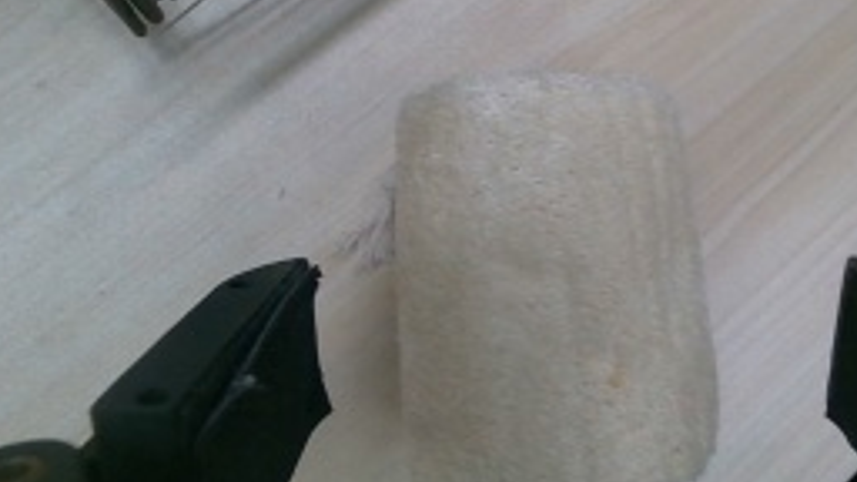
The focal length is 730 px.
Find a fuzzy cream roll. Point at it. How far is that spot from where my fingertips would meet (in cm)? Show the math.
Where the fingertips would meet: at (567, 302), depth ≈ 11.4 cm
Fuzzy cream roll: at (550, 312), depth ≈ 12.5 cm
Forward = object depth − fingertip depth = 12.5 − 11.4 = 1.1 cm
Right of the fingertips ≈ -0.2 cm
Down from the fingertips ≈ 0.2 cm
Straight-line distance = √(forward² + right² + down²) = √(1.1² + (-0.2)² + 0.2²) = 1.1 cm
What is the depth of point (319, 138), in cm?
17.1
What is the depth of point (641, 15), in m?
0.191
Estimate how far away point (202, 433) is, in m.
0.067
